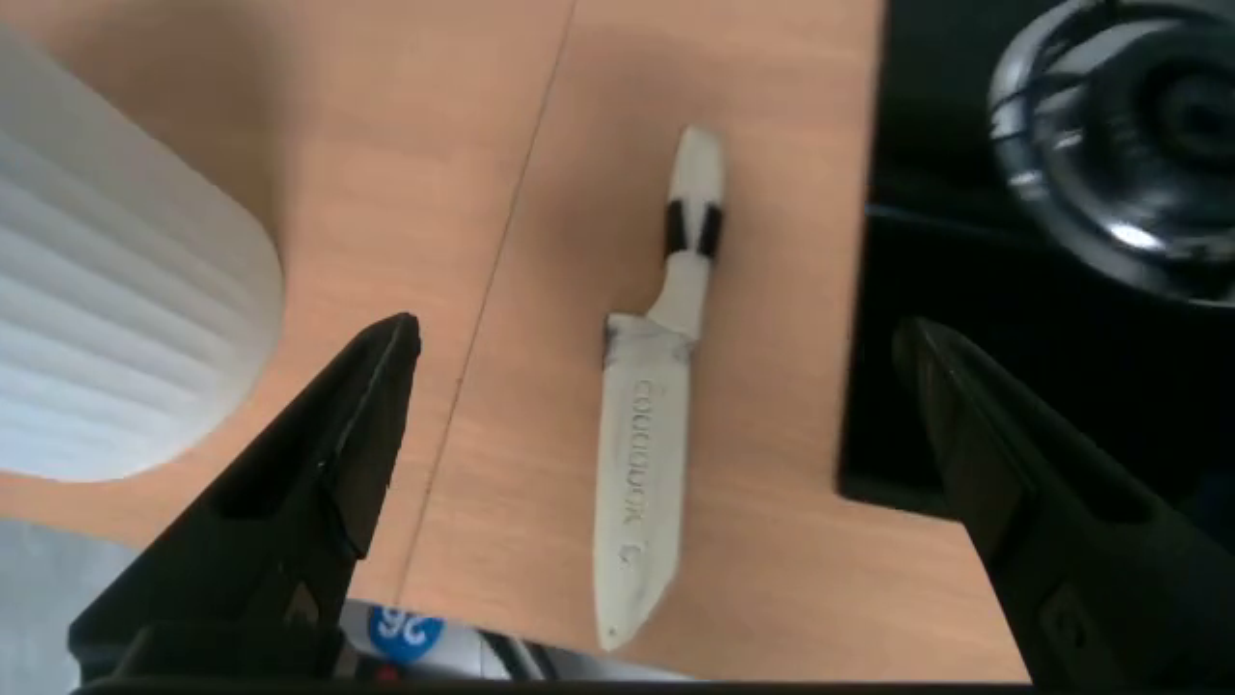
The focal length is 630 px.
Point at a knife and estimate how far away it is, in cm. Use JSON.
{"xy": [649, 340], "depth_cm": 32.5}
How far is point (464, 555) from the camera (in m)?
0.305
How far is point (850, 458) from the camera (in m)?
0.321
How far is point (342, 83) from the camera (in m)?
0.391
